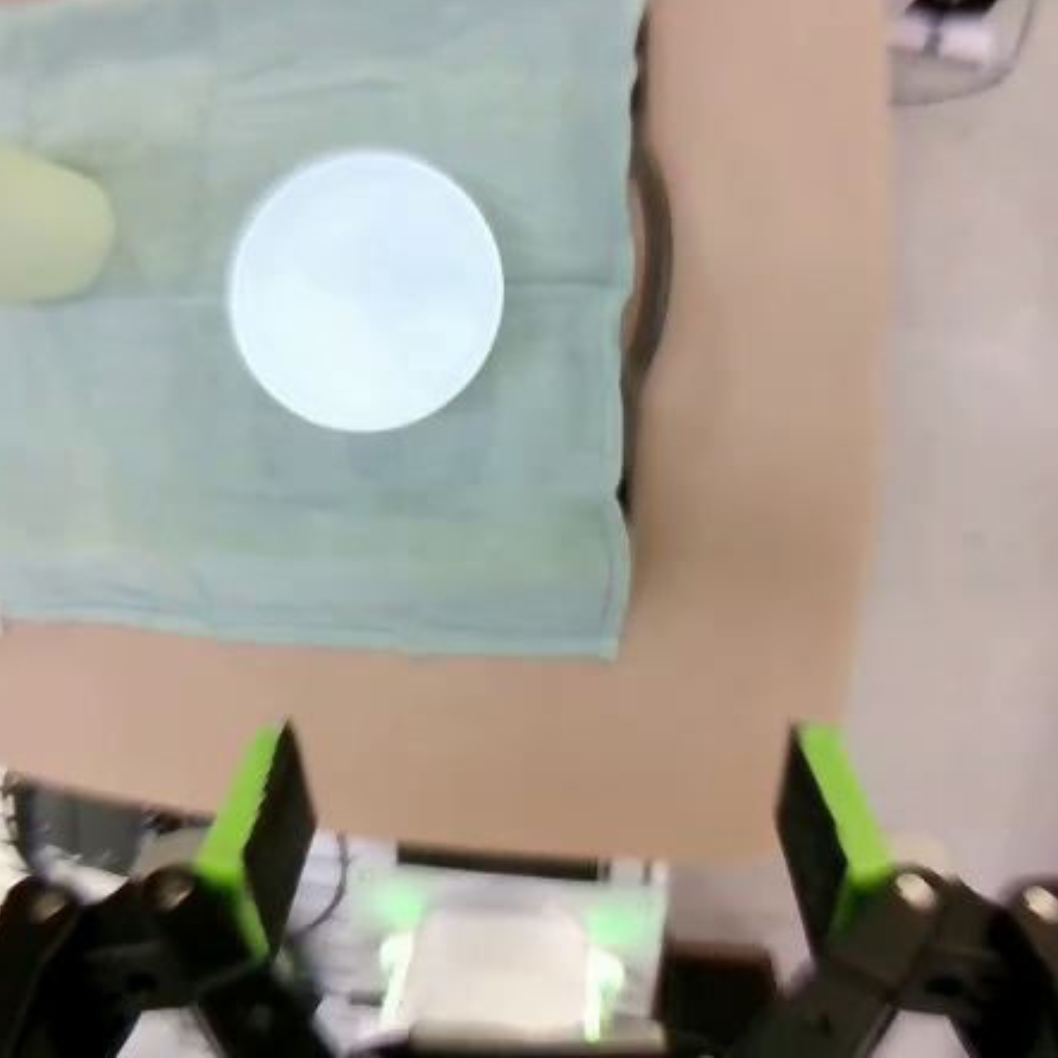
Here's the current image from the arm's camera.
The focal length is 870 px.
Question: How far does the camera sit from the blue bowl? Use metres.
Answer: 0.338 m

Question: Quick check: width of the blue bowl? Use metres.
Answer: 0.115 m

